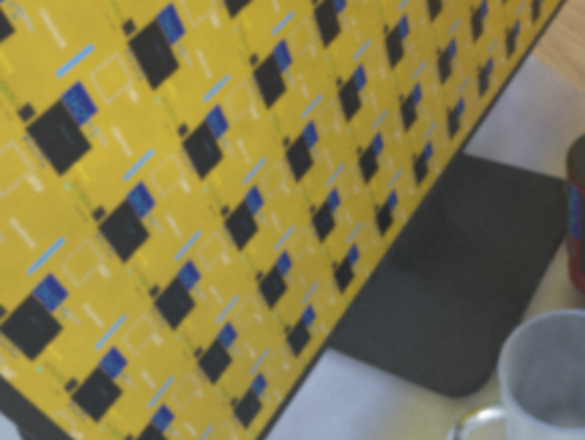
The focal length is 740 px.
**Question:** How much farther from the viewer is pixel (510, 381) than the monitor @ (166, 76)?
**Answer:** It's 10.0 cm deeper.

**Question:** Quick one: the mug @ (571, 392) nearer the lens than pixel (92, 49)?
**Answer:** No

**Question:** Tell me which of pixel (553, 392) and pixel (445, 245) sits nearer to the lens.
**Answer:** Pixel (553, 392), it seems.

